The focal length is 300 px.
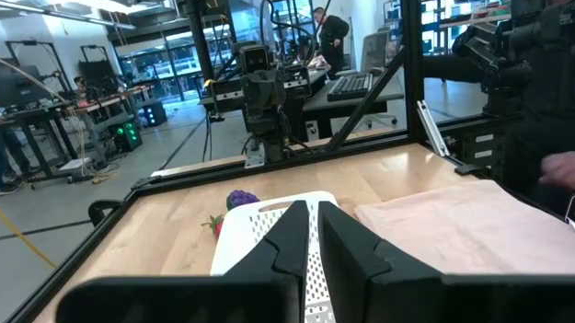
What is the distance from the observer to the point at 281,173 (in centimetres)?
70.1

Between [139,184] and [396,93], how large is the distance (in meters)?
0.786

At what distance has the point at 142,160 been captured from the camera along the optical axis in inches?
148.39

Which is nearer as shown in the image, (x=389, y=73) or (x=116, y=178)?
(x=389, y=73)

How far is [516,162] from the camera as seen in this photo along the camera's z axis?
0.760 meters

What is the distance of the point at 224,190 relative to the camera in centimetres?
66.6

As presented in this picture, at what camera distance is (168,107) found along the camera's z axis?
4730 millimetres

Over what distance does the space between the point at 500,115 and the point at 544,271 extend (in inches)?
21.15

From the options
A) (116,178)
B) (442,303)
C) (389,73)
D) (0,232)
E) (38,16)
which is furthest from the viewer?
(38,16)

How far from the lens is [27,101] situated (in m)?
3.405

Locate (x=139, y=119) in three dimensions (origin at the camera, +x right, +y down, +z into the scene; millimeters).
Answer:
(-2276, -649, 4549)

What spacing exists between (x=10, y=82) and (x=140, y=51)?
1.627m

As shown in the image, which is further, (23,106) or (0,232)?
(23,106)

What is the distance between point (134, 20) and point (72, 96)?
59.54 inches

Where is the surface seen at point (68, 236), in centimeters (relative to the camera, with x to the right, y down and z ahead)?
(-171.3, 58.3, 229.4)

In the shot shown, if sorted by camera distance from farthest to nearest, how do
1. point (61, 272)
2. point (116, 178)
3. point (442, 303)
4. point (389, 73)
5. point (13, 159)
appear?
point (13, 159) → point (116, 178) → point (389, 73) → point (61, 272) → point (442, 303)

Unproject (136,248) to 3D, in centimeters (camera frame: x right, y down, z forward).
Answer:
(-26.2, 15.2, 51.2)

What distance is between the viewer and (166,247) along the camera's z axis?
0.501 metres

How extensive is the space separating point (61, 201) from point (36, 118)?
1.149m

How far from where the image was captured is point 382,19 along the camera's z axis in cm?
382.0

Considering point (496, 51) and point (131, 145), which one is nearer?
point (496, 51)

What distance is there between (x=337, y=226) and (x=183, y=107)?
5022 mm

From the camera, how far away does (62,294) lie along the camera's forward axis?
431 millimetres
